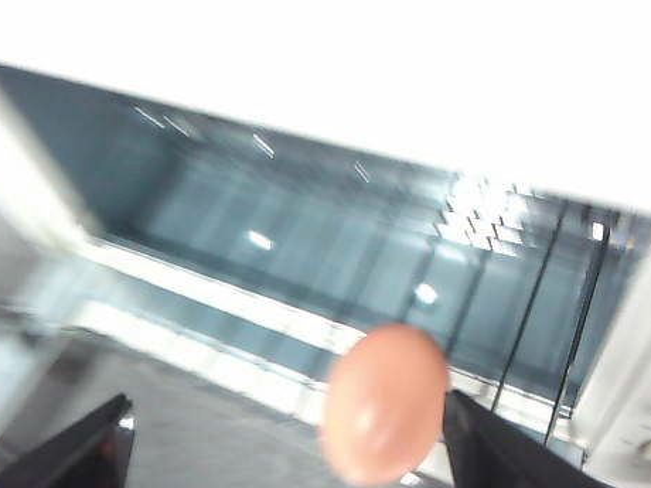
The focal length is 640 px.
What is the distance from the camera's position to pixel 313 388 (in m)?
0.335

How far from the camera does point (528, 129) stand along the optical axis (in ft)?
0.469

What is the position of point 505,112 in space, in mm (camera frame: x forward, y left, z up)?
(146, -40, 29)

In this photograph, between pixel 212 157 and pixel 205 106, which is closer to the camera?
pixel 205 106

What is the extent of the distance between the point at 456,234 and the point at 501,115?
209 millimetres

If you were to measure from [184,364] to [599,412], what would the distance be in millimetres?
214

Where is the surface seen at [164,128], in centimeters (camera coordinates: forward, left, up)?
(39.2, 9.9, 7.2)

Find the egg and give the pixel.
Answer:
[385, 403]

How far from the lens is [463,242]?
0.352 metres

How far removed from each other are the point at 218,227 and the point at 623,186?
0.275 meters

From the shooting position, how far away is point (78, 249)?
34.3cm

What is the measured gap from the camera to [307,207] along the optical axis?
382mm

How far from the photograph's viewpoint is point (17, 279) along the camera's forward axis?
40.1cm

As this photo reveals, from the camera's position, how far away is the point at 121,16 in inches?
7.35

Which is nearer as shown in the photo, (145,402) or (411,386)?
(411,386)

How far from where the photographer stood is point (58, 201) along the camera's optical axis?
0.325 meters

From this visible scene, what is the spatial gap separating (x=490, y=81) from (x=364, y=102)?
0.095 ft

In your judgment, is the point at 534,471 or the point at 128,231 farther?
the point at 128,231
